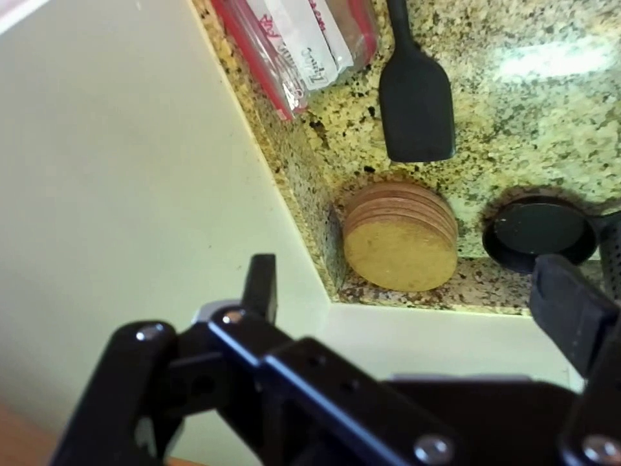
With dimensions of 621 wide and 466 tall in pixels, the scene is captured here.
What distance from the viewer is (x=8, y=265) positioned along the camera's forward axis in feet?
1.087

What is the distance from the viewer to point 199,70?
0.528 metres

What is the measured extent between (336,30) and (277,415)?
507mm

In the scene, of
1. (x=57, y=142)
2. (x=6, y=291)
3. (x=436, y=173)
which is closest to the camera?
(x=6, y=291)

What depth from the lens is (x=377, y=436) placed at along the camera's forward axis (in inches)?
2.80

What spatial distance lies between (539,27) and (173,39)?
394 mm

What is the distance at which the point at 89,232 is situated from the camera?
1.290 feet

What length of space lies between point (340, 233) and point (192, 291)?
1.266ft

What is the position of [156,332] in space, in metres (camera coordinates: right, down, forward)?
(-0.035, 0.022, 0.107)

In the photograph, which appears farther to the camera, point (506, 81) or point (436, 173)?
point (436, 173)

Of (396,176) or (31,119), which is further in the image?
(396,176)

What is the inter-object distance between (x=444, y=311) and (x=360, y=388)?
0.739 metres

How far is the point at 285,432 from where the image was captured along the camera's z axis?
0.101m

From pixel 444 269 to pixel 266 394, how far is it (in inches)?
26.68

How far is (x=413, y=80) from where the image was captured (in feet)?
1.975

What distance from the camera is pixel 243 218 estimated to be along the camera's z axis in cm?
60.7

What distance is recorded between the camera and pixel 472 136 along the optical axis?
645 mm

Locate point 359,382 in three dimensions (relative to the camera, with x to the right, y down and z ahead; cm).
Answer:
(0.9, 2.7, 8.6)

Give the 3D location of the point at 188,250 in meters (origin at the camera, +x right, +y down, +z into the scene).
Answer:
(-0.130, 0.019, 0.507)

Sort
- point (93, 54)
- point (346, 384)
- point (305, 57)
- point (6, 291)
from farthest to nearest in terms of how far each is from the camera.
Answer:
point (305, 57)
point (93, 54)
point (6, 291)
point (346, 384)

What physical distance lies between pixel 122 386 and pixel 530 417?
0.076 m

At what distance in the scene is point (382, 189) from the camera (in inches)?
28.93

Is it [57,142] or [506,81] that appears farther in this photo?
[506,81]
